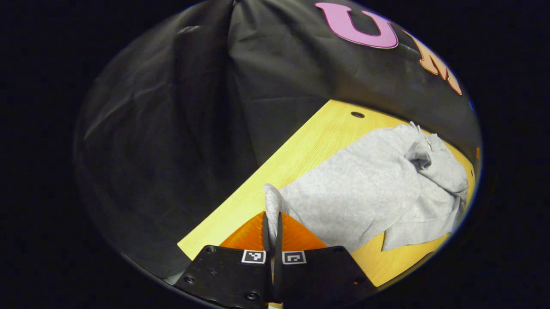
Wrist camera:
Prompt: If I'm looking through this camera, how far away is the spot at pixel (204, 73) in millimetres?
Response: 338 mm.

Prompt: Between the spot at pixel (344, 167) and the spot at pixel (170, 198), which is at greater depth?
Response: The spot at pixel (170, 198).

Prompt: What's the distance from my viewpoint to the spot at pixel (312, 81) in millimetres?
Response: 478 mm.

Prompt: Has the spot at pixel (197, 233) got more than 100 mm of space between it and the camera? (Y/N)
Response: Y.

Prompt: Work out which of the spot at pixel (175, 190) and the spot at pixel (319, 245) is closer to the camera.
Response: The spot at pixel (319, 245).

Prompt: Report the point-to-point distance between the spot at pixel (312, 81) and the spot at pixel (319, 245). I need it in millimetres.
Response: 599 mm.

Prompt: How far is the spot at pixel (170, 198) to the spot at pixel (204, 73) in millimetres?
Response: 497 mm.

